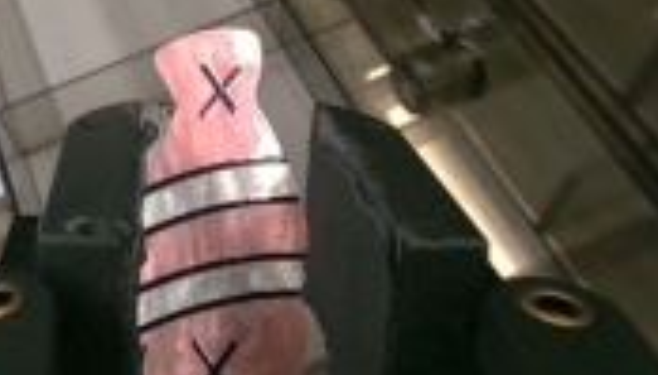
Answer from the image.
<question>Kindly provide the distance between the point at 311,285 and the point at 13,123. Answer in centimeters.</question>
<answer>10.7</answer>
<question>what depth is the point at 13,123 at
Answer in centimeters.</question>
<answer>17.6</answer>
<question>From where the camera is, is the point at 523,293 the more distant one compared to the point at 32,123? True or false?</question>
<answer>false</answer>
